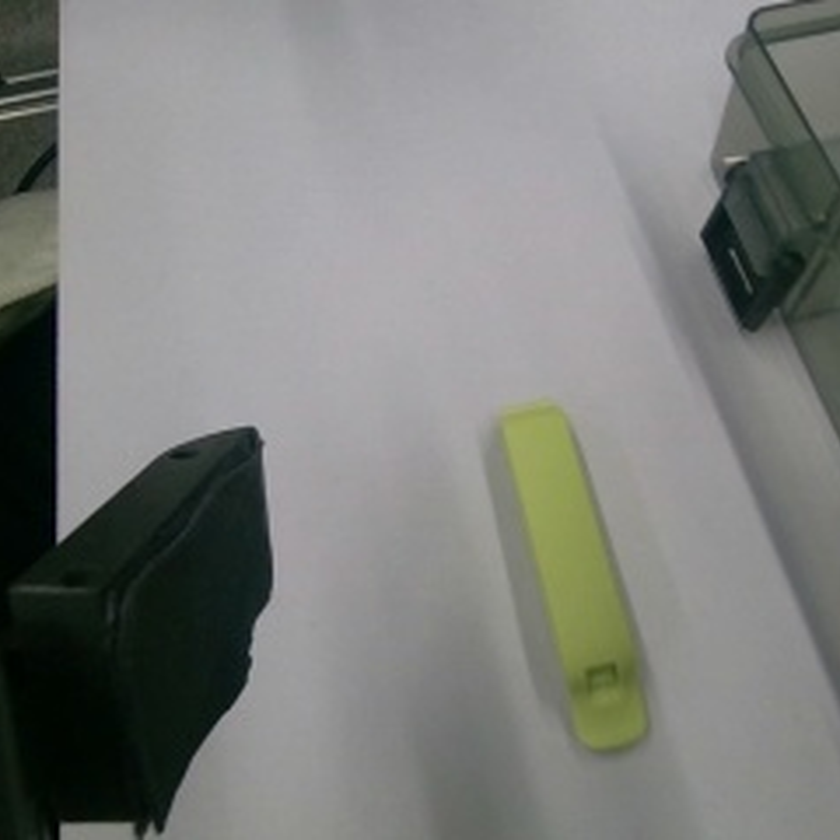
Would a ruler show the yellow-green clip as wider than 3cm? no
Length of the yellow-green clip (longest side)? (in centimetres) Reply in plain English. Approximately 6.7cm.
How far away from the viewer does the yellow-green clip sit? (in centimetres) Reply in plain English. Somewhere near 13.9cm.
